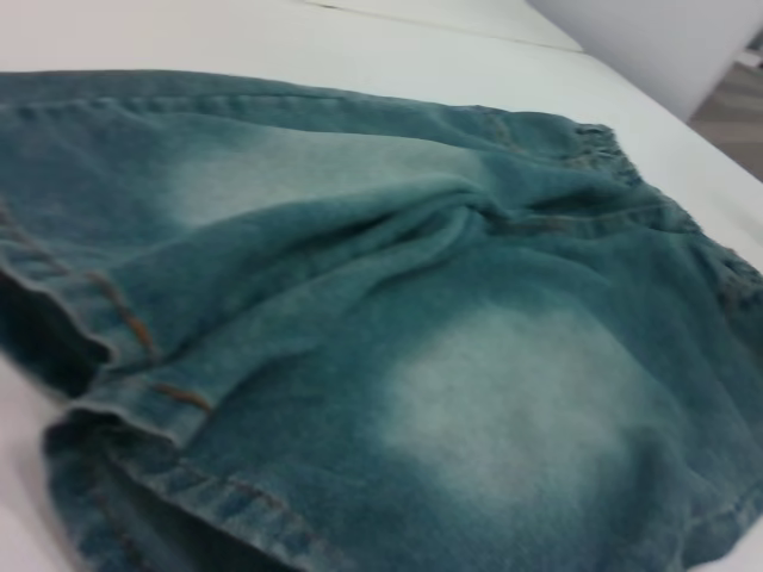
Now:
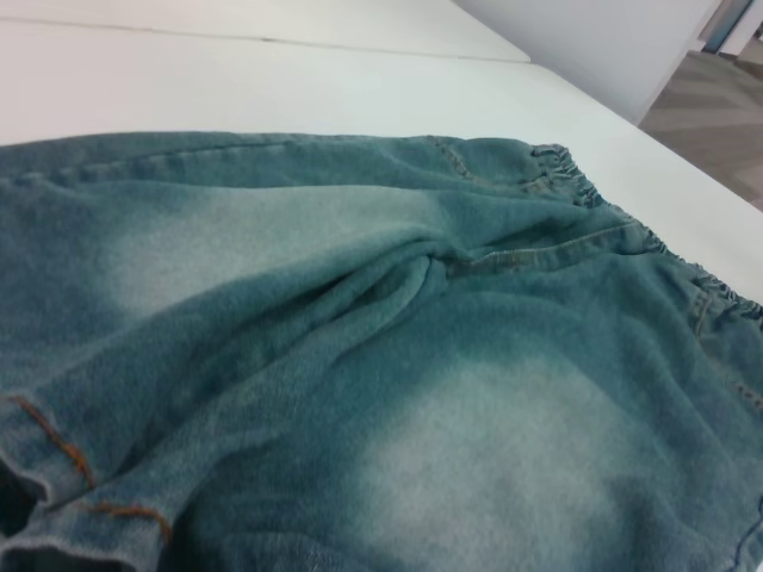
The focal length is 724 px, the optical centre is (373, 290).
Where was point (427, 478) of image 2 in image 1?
[449, 399]
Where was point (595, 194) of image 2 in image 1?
[636, 176]
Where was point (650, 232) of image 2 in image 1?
[687, 216]
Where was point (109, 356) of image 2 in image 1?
[172, 251]
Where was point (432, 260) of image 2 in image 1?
[472, 211]
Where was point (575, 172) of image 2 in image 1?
[618, 153]
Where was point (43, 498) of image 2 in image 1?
[107, 361]
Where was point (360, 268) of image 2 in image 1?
[402, 210]
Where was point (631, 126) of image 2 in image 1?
[677, 121]
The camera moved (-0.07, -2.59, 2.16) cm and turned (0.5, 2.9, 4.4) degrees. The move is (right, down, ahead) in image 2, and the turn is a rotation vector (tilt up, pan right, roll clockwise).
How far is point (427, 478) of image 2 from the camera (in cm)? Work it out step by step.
Match in image 1: (449, 399)
Lens distortion: small
Without the rotation = (449, 399) rotated by (-0.5, -2.9, -4.4) degrees = (421, 400)
Disparity in y = 400 - 478 = -78 px
Pixels from centre = 400 - 290 = 110 px
Depth = (focal length × move down - pixels from centre × move ahead) / disparity = (724 × (-2.59) - 110 × 2.16) / (-78) = (-1875.16 - 237.6) / (-78) = -2112.76 / (-78) = 27.1 cm
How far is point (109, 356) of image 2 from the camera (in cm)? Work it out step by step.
Match in image 1: (172, 251)
Lens distortion: small
Without the rotation = (172, 251) rotated by (-0.5, -2.9, -4.4) degrees = (130, 274)
Disparity in y = 274 - 356 = -82 px
Pixels from centre = 274 - 290 = -16 px
Depth = (focal length × move down - pixels from centre × move ahead) / disparity = (724 × (-2.59) - (-16) × 2.16) / (-82) = (-1875.16 - (-34.56)) / (-82) = -1840.6 / (-82) = 22.4 cm
